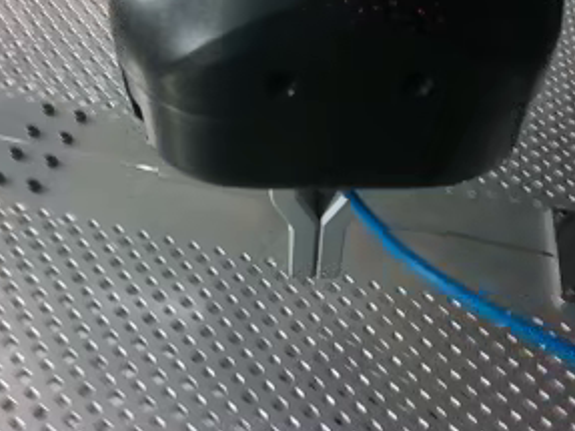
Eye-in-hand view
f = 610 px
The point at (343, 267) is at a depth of 46 cm.
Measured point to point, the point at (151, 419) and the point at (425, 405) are 17 cm apart.
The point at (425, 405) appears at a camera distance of 39 cm.
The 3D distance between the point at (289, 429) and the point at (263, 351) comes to 6 cm.
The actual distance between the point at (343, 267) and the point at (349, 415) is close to 12 cm.
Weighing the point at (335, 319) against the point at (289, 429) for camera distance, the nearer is the point at (289, 429).
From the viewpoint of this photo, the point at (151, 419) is 37 cm away.
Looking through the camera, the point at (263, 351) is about 41 cm away.
